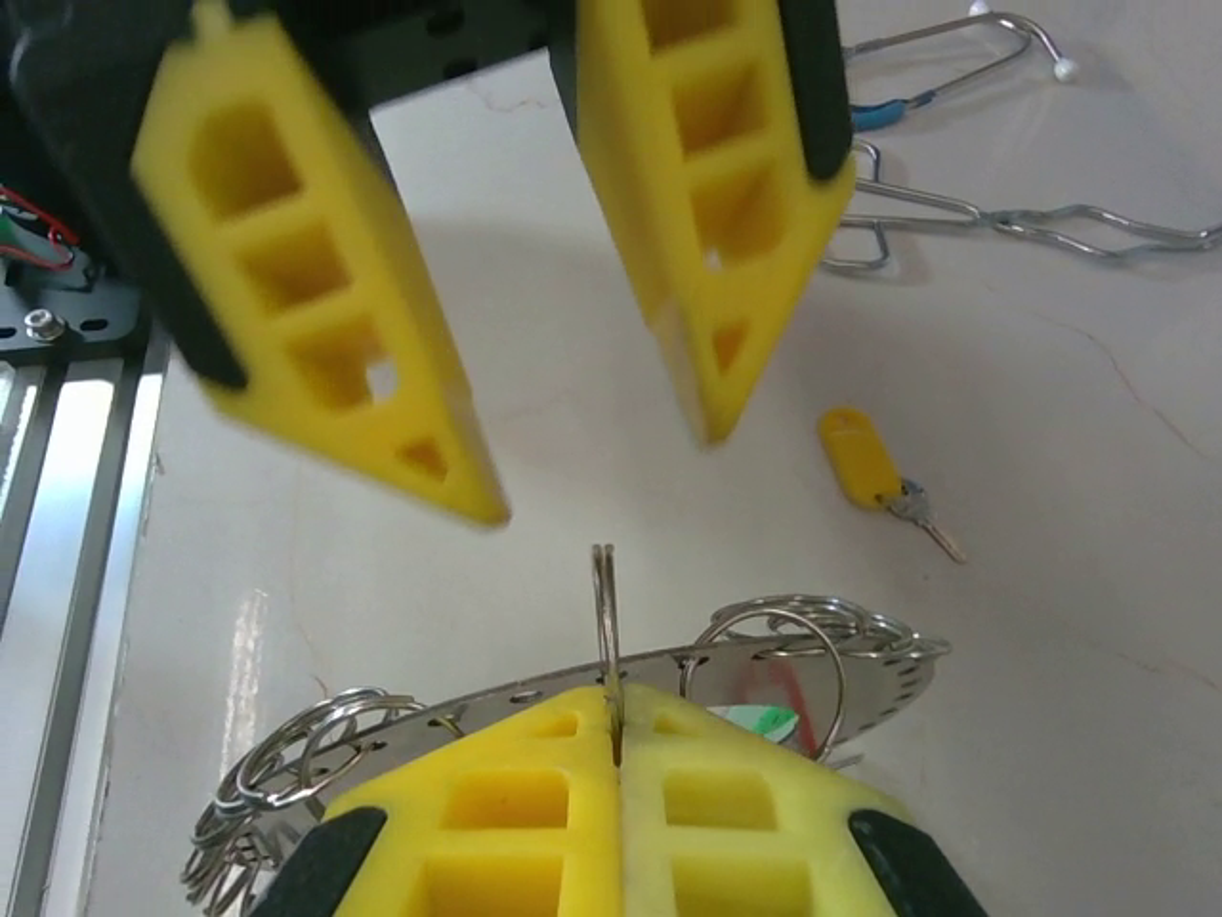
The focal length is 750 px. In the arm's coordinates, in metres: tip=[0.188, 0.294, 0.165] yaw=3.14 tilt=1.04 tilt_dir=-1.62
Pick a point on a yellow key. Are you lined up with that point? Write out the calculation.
Yellow key: pixel (869, 463)
Going straight down, the gripper lands at: (577, 846)
Gap right in the image ≈ 0.111 m
Gap up in the image ≈ 0.134 m
Image right, in the arm's axes = (cos(yaw), sin(yaw)) = (cos(3.14), sin(3.14)) = (-1.000, 0.002)
Image up, in the arm's axes = (-sin(yaw), cos(yaw)) = (-0.002, -1.000)
Move = gap right × image right + gap up × image up = 0.111 × (-1.000, 0.002) + 0.134 × (-0.002, -1.000) = (-0.111, -0.134) m
New position = tip + move = (0.188, 0.294) + (-0.111, -0.134) = (0.077, 0.160) m
Distance to move = √((-0.111)² + (-0.134)²) = 0.174 m
Lined up (within 0.02 m)? 0.174 ≥ 0.02, so no
